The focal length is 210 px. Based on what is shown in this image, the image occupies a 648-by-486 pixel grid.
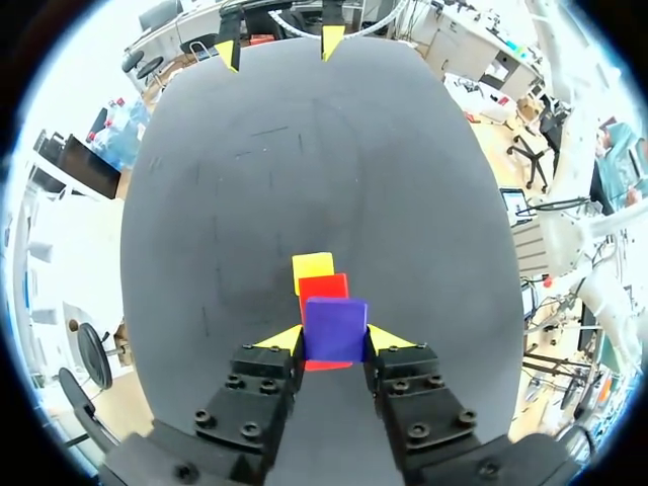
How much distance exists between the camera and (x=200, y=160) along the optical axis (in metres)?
0.27

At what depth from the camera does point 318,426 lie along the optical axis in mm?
210

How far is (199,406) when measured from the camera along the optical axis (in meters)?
0.20

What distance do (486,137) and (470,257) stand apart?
1770 millimetres

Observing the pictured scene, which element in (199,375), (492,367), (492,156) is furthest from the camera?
(492,156)

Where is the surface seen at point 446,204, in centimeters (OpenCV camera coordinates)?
(16.5, -6.4, 27.9)

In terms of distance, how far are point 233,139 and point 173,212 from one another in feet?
0.47

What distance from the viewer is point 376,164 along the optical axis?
281 mm

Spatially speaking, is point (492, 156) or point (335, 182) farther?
point (492, 156)

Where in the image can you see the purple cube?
(336, 328)

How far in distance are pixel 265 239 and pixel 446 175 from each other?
28.1 centimetres

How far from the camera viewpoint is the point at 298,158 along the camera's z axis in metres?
0.27

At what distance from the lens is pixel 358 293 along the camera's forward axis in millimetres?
247

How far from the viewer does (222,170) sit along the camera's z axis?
0.868ft

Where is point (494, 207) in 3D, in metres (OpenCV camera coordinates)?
(0.278, -0.070, 0.287)

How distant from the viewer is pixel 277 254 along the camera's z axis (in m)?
0.25

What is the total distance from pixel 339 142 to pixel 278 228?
15.3cm

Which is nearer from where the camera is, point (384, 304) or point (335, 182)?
point (384, 304)
